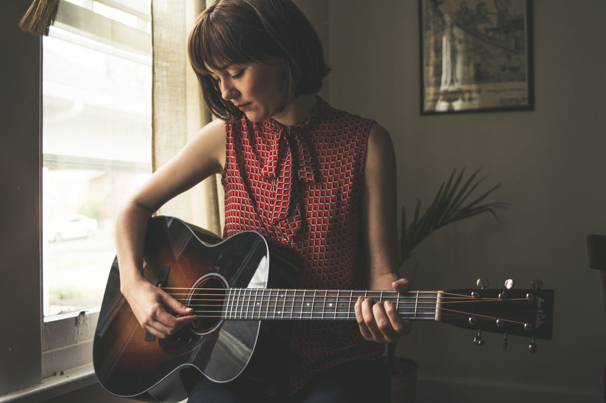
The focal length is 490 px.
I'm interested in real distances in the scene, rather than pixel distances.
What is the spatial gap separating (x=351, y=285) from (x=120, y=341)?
581 millimetres

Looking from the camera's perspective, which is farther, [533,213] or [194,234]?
[533,213]

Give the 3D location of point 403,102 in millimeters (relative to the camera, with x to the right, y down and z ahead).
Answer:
(520, -511, 2545)

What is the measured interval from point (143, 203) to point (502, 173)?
1747 millimetres

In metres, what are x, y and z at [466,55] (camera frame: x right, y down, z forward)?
(0.81, -0.72, 2.42)

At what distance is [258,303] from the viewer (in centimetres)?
105

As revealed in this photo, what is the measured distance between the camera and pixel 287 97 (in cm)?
118

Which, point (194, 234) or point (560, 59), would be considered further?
point (560, 59)

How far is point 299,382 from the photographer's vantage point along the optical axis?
107 centimetres

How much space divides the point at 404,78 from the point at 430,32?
10.0 inches

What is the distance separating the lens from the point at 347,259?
1173 millimetres

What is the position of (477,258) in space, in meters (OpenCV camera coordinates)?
(0.86, 0.28, 2.41)

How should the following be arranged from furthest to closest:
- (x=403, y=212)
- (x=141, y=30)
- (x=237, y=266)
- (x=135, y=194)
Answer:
1. (x=403, y=212)
2. (x=141, y=30)
3. (x=135, y=194)
4. (x=237, y=266)

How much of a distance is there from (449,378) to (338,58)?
177 cm

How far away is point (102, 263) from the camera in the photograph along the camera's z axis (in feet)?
5.12

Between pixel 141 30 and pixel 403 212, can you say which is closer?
pixel 141 30

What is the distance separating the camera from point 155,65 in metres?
1.44

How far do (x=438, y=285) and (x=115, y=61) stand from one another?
180cm

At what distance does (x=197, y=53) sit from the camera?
116 centimetres

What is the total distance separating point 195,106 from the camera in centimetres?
155

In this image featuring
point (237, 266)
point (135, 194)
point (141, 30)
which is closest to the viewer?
point (237, 266)

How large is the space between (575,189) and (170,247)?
1891mm

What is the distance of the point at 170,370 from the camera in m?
1.10
